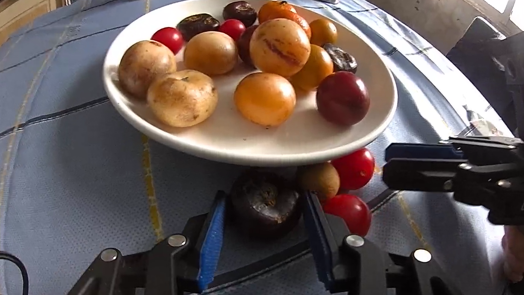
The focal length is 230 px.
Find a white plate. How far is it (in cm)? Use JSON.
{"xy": [306, 139], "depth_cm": 15.4}
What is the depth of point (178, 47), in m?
0.19
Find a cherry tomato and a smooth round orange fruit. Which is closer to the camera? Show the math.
Cherry tomato: pixel (348, 207), depth ≈ 11.3 cm
Smooth round orange fruit: pixel (265, 98), depth ≈ 13.8 cm
Depths: 11.3 < 13.8
Closer: cherry tomato
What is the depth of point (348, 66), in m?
0.19
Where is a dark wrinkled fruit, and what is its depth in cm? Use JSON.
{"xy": [192, 25], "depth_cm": 20.6}
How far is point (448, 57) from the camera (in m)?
0.81
